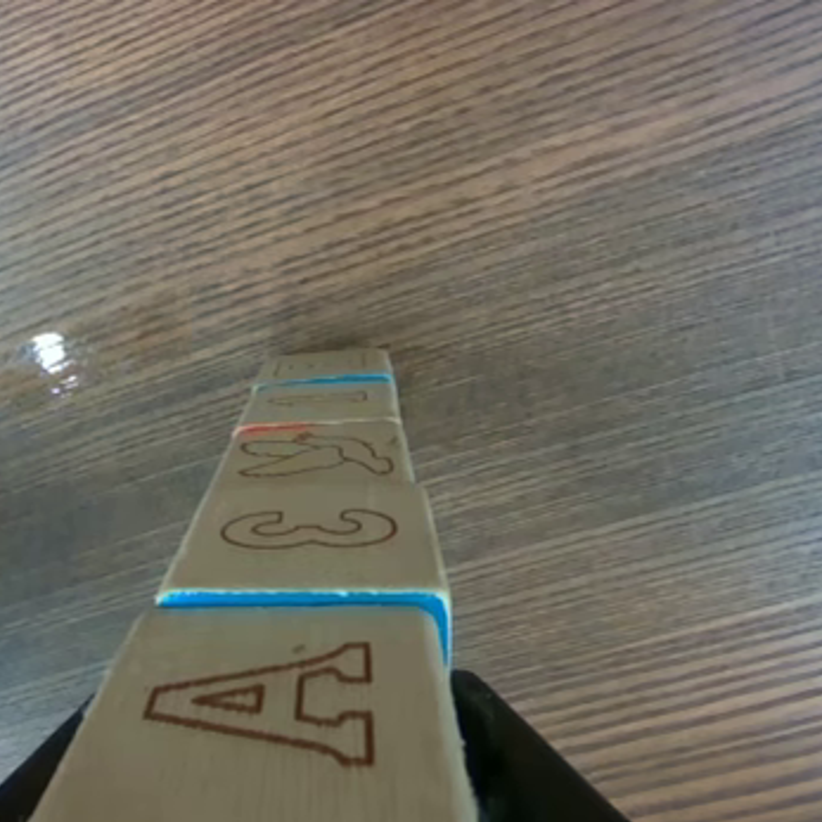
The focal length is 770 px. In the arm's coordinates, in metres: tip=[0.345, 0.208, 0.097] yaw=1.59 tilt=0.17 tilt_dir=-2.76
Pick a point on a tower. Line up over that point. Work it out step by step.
Tower: pixel (306, 534)
Going straight down, the gripper lands at: (325, 448)
Gap right in the image ≈ 0.001 m
Gap up in the image ≈ 0.024 m, ignoring height (the point only appears below the landing spot because of the viewpoint)
Image right, in the arm's axes = (cos(yaw), sin(yaw)) = (cos(1.59), sin(1.59)) = (-0.019, 1.000)
Image up, in the arm's axes = (-sin(yaw), cos(yaw)) = (-1.000, -0.019)
Move = gap right · image right + gap up · image up = 0.001 · (-0.019, 1.000) + 0.024 · (-1.000, -0.019) = (-0.024, 0.001) m
New position = tip + move = (0.345, 0.208) + (-0.024, 0.001) = (0.321, 0.209) m
Length of the move = √((-0.024)² + 0.001²) = 0.024 m
Lined up already (within 0.02 m)? 0.024 ≥ 0.02, so no
